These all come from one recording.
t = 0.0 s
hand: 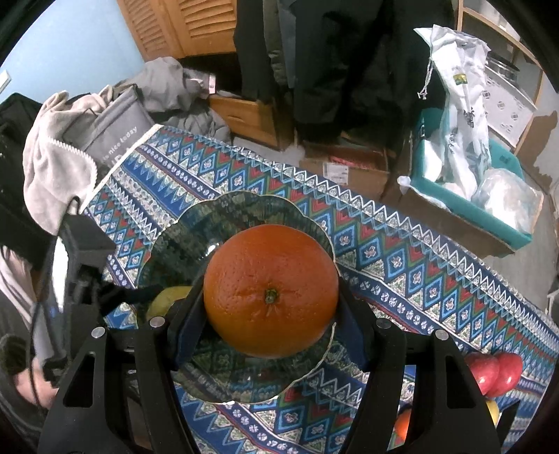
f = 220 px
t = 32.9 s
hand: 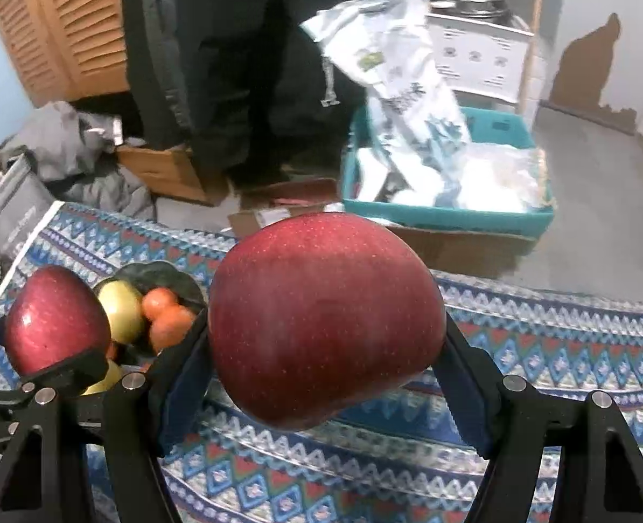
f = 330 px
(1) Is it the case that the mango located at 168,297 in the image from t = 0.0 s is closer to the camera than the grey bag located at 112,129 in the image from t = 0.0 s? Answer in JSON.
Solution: {"value": true}
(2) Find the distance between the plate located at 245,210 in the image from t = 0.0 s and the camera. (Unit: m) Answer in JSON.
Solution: {"value_m": 0.283}
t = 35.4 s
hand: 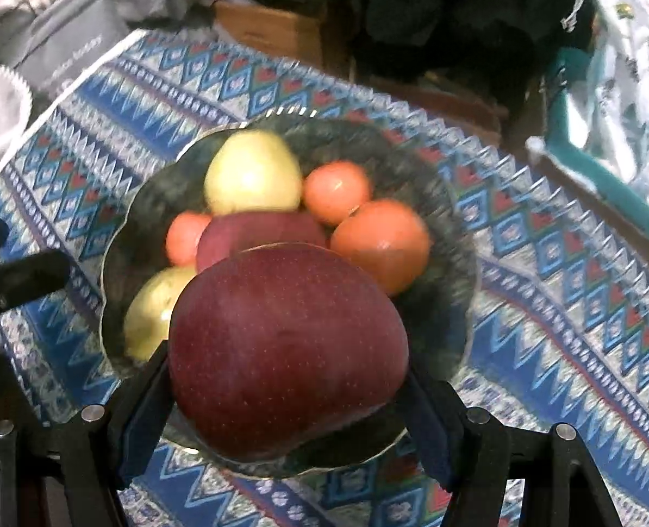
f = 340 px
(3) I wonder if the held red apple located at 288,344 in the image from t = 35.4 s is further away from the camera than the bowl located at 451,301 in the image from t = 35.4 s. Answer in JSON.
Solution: {"value": false}
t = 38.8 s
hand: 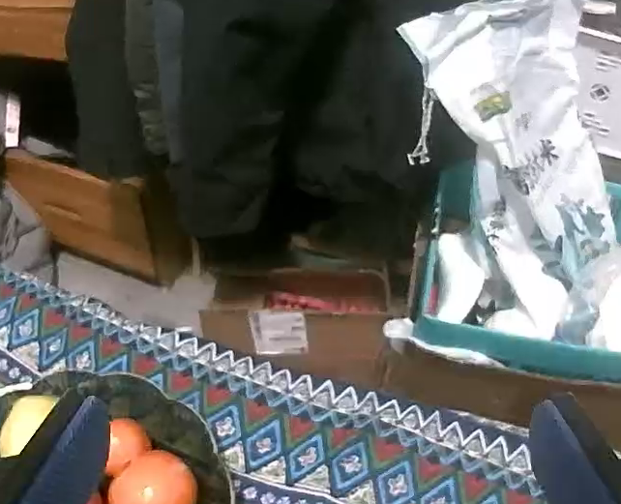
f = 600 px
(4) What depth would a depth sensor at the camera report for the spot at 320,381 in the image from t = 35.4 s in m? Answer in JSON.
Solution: {"value_m": 0.082}
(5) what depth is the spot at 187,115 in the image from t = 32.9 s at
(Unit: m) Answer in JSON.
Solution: {"value_m": 0.559}
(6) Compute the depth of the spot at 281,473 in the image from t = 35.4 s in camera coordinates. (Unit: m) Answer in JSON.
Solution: {"value_m": 0.142}
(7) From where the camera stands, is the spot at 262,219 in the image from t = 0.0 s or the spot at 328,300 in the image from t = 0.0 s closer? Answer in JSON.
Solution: {"value": "spot at 328,300 in the image from t = 0.0 s"}
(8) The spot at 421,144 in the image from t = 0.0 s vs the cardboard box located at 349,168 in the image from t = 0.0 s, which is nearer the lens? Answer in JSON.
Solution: {"value": "spot at 421,144 in the image from t = 0.0 s"}
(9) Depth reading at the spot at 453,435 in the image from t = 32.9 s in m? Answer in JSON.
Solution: {"value_m": 0.289}
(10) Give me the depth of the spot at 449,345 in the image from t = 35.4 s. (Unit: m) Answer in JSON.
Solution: {"value_m": 0.172}
